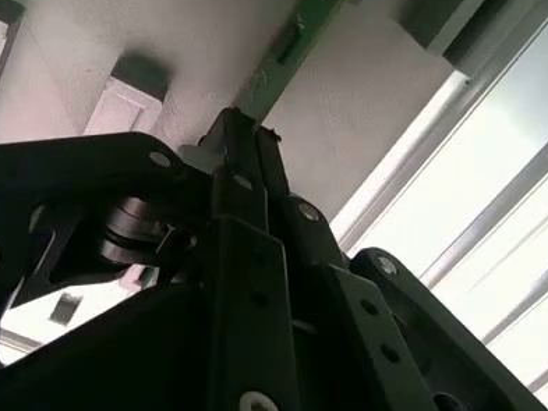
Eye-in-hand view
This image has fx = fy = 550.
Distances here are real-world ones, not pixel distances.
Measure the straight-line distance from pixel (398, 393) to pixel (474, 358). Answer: 34 mm
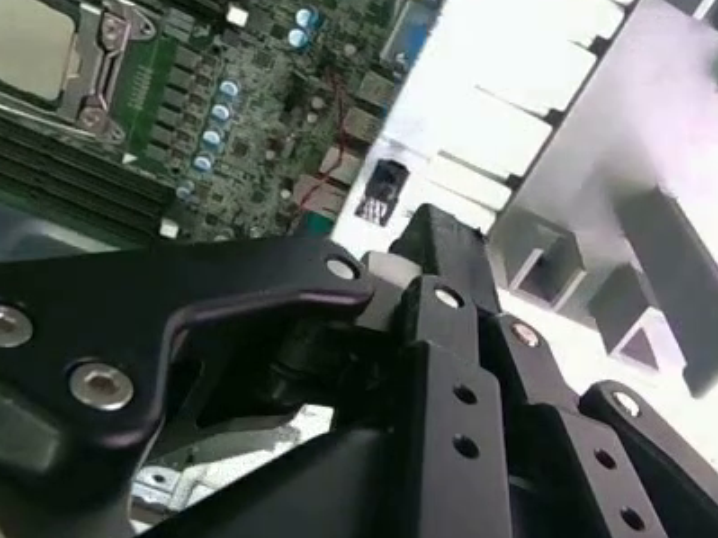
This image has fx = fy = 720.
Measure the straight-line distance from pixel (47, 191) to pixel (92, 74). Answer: 73 mm
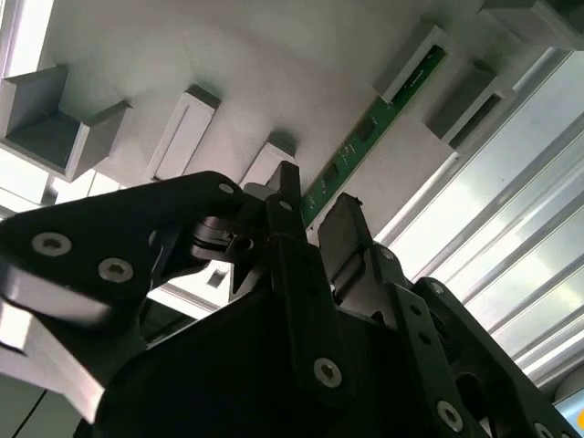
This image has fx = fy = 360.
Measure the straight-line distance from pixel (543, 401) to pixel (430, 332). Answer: 33 mm
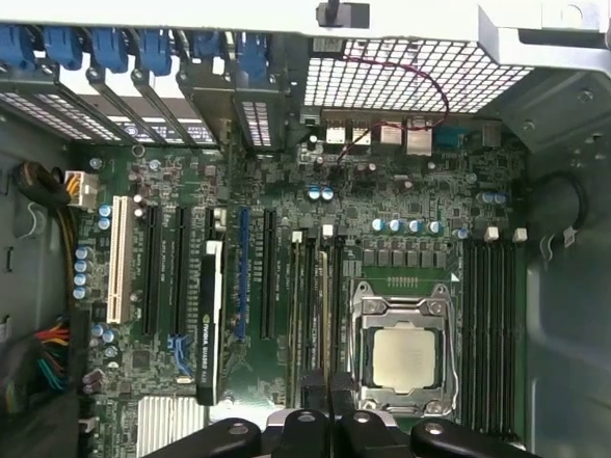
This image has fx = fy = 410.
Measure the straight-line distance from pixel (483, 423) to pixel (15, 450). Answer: 285 mm
